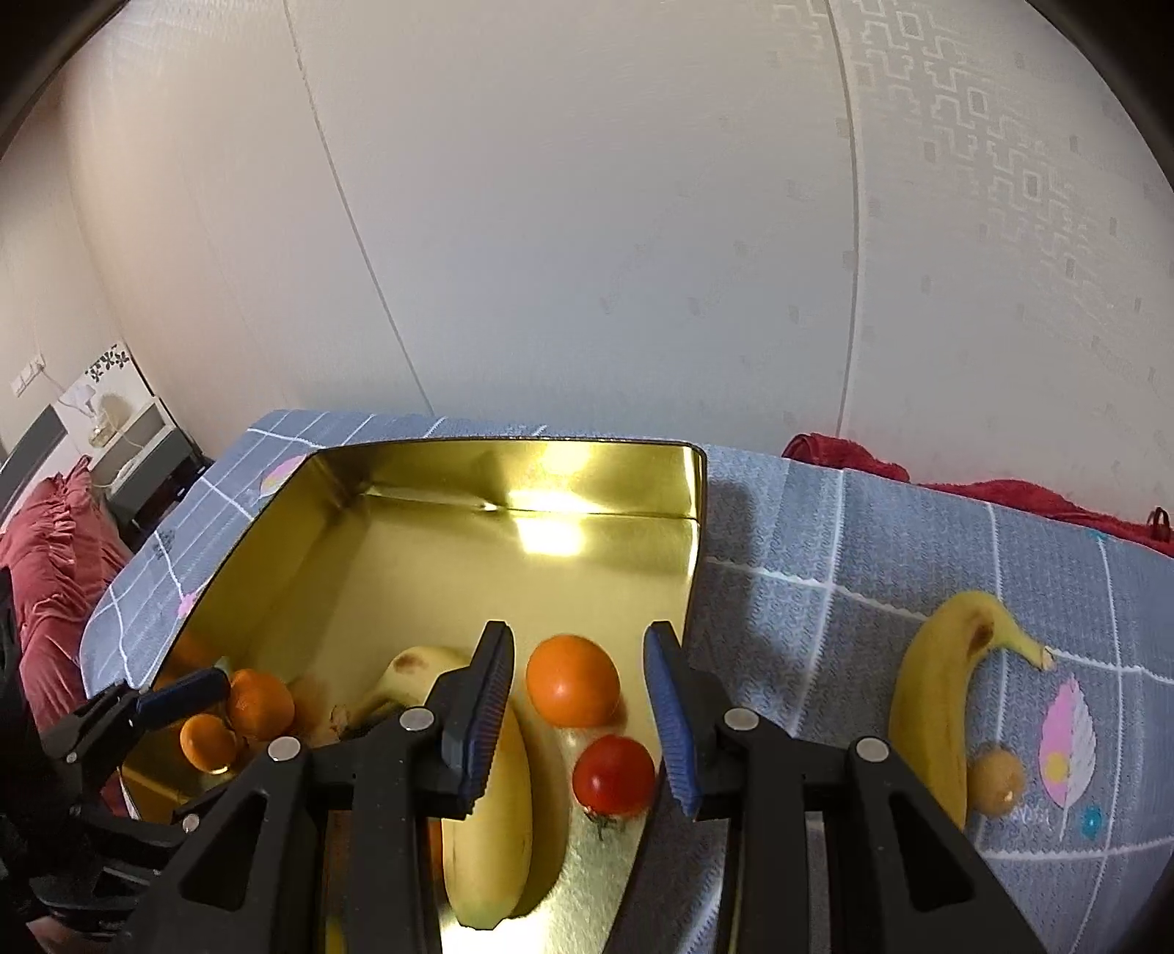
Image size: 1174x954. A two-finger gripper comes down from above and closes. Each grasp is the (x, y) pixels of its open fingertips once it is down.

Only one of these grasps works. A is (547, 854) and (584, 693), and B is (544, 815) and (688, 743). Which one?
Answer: B

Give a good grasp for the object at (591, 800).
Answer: [[559, 821], [674, 743]]

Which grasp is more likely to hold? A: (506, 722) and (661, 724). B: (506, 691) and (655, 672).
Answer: B

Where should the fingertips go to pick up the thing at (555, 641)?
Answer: [[518, 727], [640, 660]]

